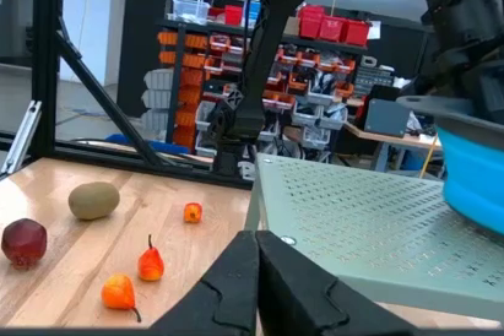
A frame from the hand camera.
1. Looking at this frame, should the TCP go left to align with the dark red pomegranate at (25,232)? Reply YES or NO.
YES
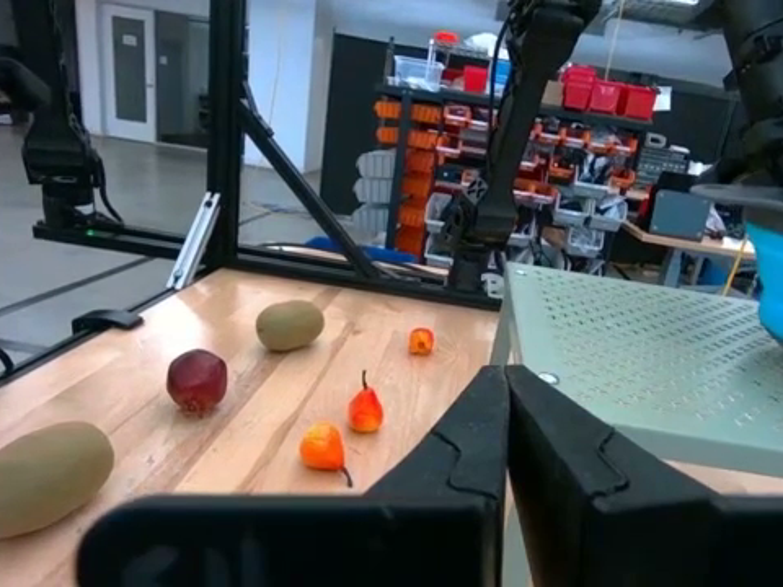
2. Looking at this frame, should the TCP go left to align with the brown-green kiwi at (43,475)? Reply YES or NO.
YES
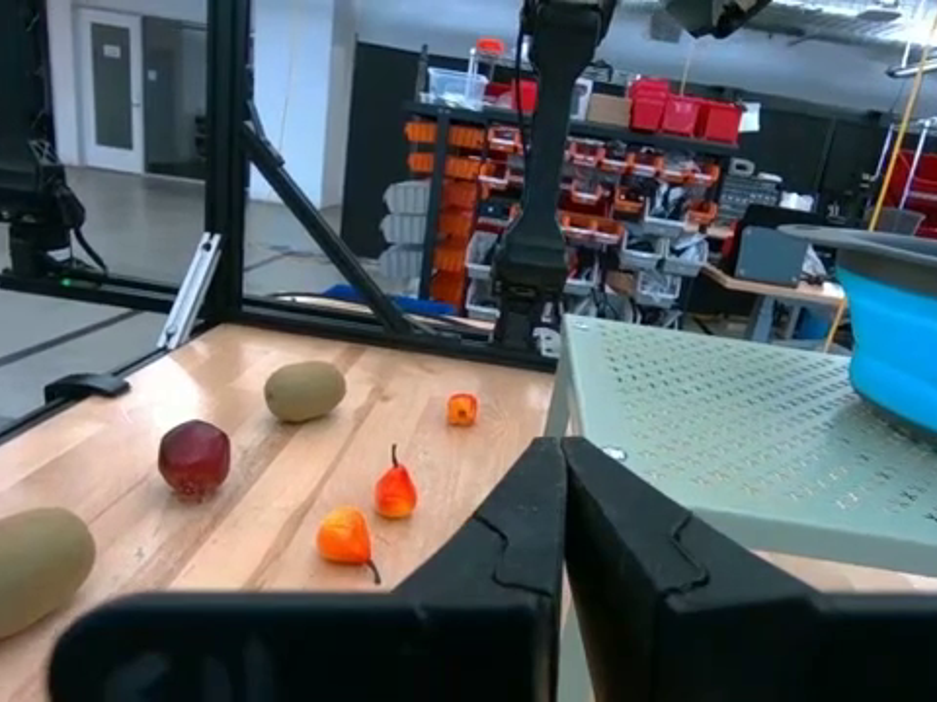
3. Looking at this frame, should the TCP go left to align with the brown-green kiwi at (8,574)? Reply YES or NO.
YES
